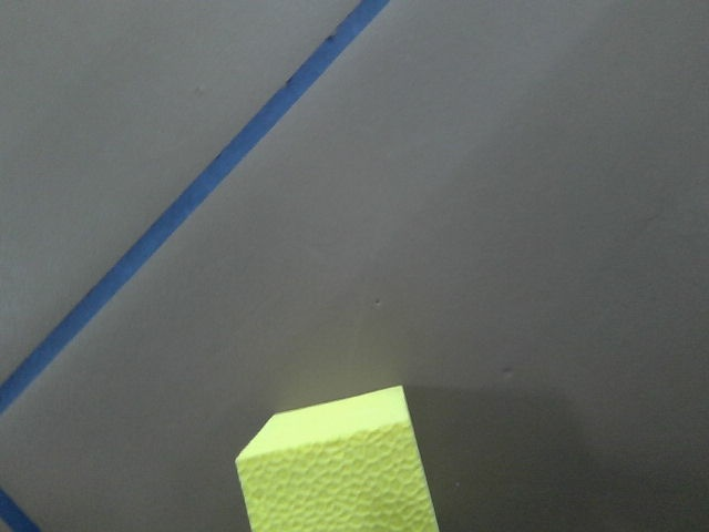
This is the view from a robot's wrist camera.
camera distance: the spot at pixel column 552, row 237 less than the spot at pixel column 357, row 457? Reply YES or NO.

NO

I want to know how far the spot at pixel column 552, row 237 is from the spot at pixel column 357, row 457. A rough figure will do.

13 centimeters

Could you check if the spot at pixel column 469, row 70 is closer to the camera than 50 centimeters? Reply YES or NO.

YES

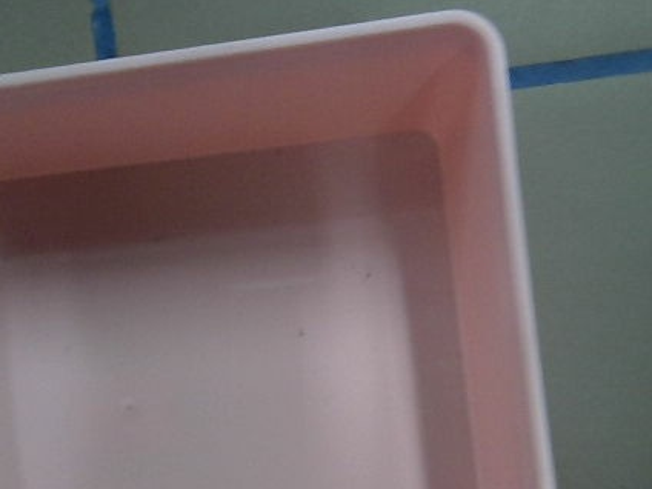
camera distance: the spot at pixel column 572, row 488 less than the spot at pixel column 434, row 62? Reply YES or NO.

NO

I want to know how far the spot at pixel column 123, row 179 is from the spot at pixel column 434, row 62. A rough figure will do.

16 centimeters

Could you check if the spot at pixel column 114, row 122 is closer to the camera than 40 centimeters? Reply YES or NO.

YES

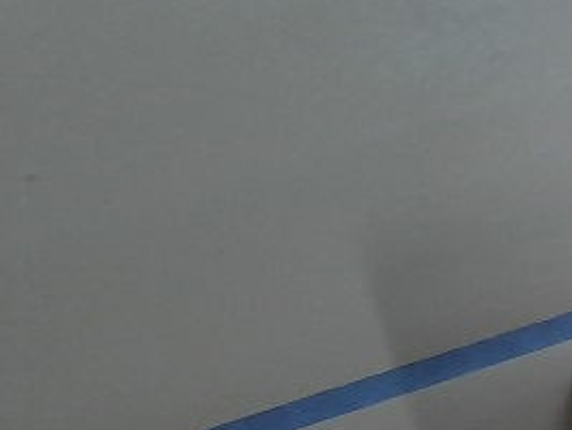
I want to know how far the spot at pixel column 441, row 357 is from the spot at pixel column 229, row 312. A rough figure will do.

8 centimeters

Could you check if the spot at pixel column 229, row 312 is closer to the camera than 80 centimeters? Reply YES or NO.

YES

